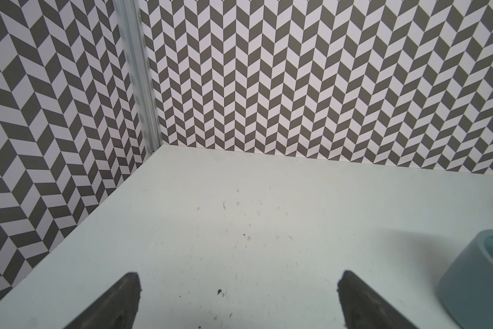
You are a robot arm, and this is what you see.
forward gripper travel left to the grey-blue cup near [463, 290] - 0.052 meters
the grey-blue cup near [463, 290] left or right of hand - right
